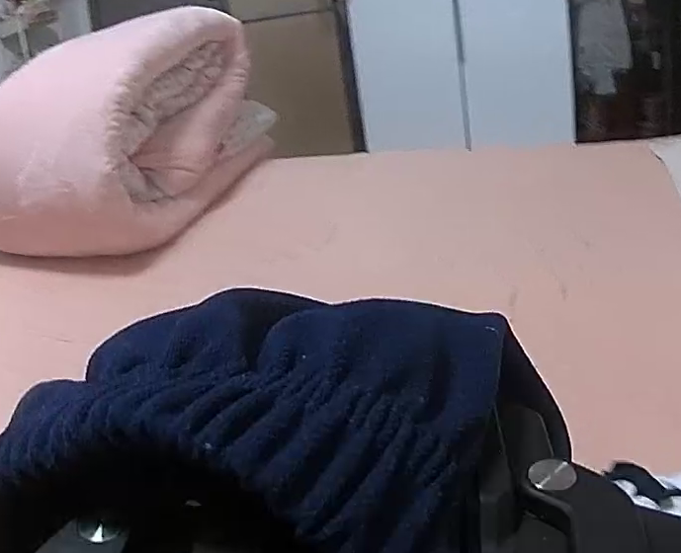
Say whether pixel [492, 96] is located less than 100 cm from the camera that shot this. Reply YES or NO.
NO.
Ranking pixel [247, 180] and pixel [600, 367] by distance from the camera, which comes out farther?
Pixel [247, 180].
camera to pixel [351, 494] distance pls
7.4 cm.
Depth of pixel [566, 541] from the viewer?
7.5 cm.
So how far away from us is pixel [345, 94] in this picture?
222.4 cm.
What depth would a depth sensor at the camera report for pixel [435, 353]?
9.4 cm.
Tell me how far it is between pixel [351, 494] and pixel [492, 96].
210.5 cm.
